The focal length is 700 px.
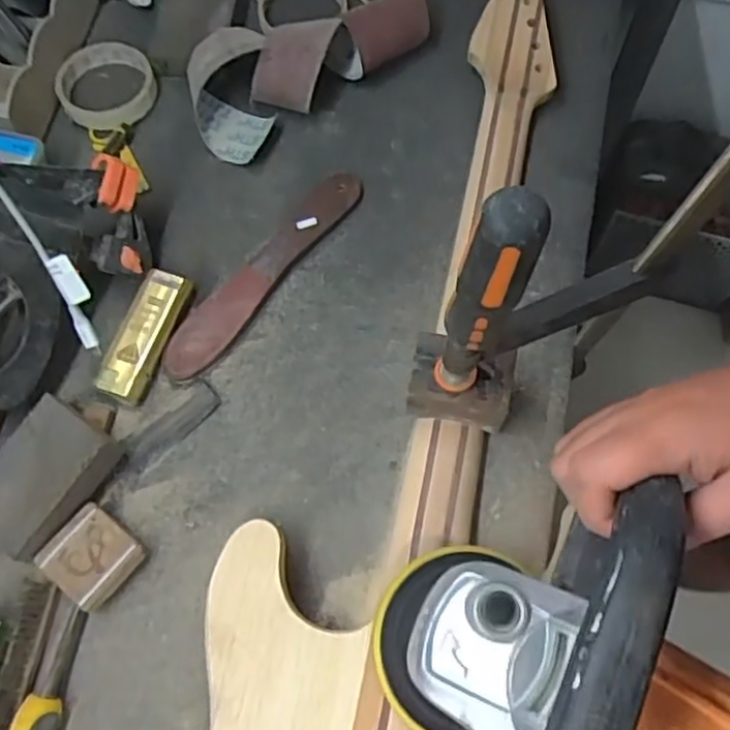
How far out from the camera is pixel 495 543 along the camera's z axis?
0.513 metres

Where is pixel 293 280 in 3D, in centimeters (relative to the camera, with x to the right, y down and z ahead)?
(-6.0, -7.0, 58.0)

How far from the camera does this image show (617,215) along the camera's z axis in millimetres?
1229

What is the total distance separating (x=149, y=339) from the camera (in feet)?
1.799

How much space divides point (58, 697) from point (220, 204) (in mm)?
394

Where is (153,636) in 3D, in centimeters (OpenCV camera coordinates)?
(-14.8, 19.1, 48.8)

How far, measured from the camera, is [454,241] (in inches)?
23.04

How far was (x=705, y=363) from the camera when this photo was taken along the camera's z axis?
139.4 centimetres

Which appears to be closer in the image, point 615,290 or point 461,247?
point 615,290

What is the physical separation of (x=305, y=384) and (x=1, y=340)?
24.1cm

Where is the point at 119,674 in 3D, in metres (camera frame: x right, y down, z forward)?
(-0.170, 0.214, 0.482)

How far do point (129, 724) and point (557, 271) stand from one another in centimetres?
47.5

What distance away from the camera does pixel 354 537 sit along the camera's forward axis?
20.21 inches

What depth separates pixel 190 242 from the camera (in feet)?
1.939

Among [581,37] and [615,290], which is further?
[581,37]

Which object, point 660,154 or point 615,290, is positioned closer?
point 615,290

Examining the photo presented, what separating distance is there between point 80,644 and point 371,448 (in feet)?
0.819

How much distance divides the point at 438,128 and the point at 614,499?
41.8 cm

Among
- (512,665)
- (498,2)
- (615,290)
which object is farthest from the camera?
(498,2)

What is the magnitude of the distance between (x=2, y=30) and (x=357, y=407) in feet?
1.481

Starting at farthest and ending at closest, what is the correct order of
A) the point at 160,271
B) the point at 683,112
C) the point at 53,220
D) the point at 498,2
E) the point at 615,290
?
the point at 683,112 → the point at 498,2 → the point at 160,271 → the point at 53,220 → the point at 615,290

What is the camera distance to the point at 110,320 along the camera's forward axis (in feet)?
1.840

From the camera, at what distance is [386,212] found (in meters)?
0.600
